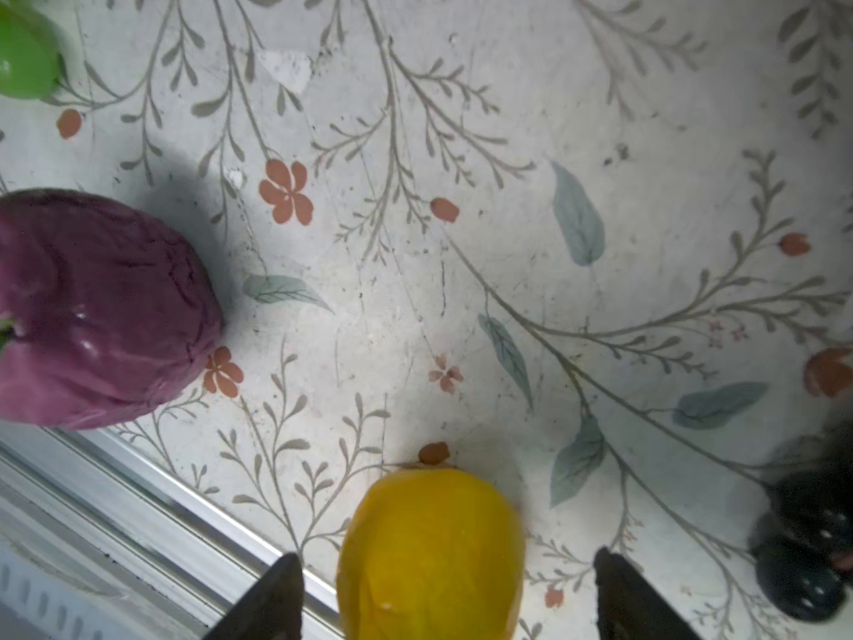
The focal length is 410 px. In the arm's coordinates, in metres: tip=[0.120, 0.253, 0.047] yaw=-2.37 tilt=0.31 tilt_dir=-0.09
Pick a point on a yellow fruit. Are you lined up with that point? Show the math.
Yellow fruit: at (433, 582)
Where the gripper would land: (457, 579)
Offset right in the picture ≈ -0.004 m
Offset up in the picture ≈ 0.003 m
Picture right, in the arm's axes = (cos(yaw), sin(yaw)) = (cos(-2.37), sin(-2.37)) = (-0.717, -0.697)
Picture up, in the arm's axes = (-sin(yaw), cos(yaw)) = (0.697, -0.717)
Move = offset right × picture right + offset up × picture up = -0.004 × (-0.717, -0.697) + 0.003 × (0.697, -0.717) = (0.005, 0.001) m
New position = tip + move = (0.120, 0.253) + (0.005, 0.001) = (0.125, 0.254) m
Length of the move = √(0.005² + 0.001²) = 0.005 m
Lined up (within 0.02 m)? 0.005 < 0.02, so yes
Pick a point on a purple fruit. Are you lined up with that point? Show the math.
Purple fruit: at (76, 307)
Where the gripper would land: (457, 579)
Offset right in the picture ≈ -0.089 m
Offset up in the picture ≈ 0.057 m
Picture right, in the arm's axes = (cos(yaw), sin(yaw)) = (cos(-2.37), sin(-2.37)) = (-0.717, -0.697)
Picture up, in the arm's axes = (-sin(yaw), cos(yaw)) = (0.697, -0.717)
Move = offset right × picture right + offset up × picture up = -0.089 × (-0.717, -0.697) + 0.057 × (0.697, -0.717) = (0.104, 0.021) m
New position = tip + move = (0.120, 0.253) + (0.104, 0.021) = (0.224, 0.274) m
Length of the move = √(0.104² + 0.021²) = 0.106 m
Lined up (within 0.02 m)? 0.106 ≥ 0.02, so no
